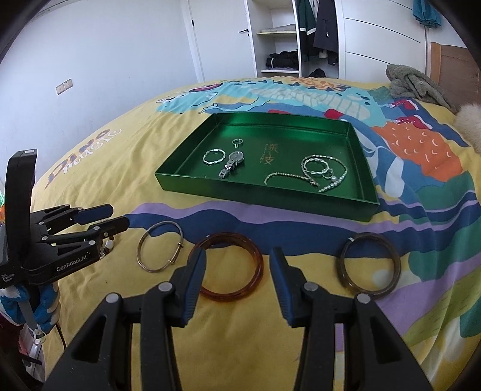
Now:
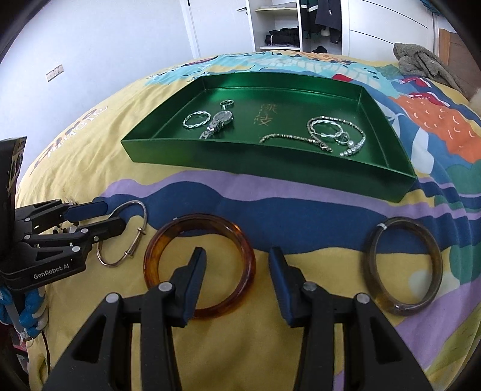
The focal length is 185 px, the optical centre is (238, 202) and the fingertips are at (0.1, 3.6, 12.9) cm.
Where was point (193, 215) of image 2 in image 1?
[220, 233]
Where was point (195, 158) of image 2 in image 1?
[216, 191]
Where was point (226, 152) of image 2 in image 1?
[241, 188]
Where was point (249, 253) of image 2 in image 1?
[259, 257]
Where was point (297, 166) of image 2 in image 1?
[291, 200]
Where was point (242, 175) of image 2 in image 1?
[253, 205]
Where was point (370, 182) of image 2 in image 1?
[345, 209]
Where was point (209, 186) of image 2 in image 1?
[230, 213]
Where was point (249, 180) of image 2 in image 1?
[258, 208]
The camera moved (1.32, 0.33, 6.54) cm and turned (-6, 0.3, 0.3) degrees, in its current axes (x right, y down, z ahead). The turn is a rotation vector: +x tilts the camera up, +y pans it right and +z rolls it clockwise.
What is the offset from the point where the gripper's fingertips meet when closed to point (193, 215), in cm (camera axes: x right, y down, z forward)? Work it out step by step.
Same point in image 1: (220, 233)
Lens distortion: too large to triangulate
Depth ~ 13.1 cm
Right of the camera = (x - centre x) * depth / focal length = (193 - 238) * 13.1 / 185 = -3.2 cm
Down from the camera = (y - centre y) * depth / focal length = (215 - 202) * 13.1 / 185 = 0.9 cm
Offset = (right, down, depth) - fingertips = (-3.2, 0.9, 13.1) - (0.1, 3.6, 12.9) = (-3.3, -2.7, 0.2) cm
Between the fingers? no
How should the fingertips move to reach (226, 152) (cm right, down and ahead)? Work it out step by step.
Same point in image 1: (241, 188)
Lens distortion: too large to triangulate
Depth ~ 14.5 cm
Right of the camera = (x - centre x) * depth / focal length = (226 - 238) * 14.5 / 185 = -0.9 cm
Down from the camera = (y - centre y) * depth / focal length = (152 - 202) * 14.5 / 185 = -3.9 cm
Offset = (right, down, depth) - fingertips = (-0.9, -3.9, 14.5) - (0.1, 3.6, 12.9) = (-1.0, -7.5, 1.6) cm
Between the fingers? no
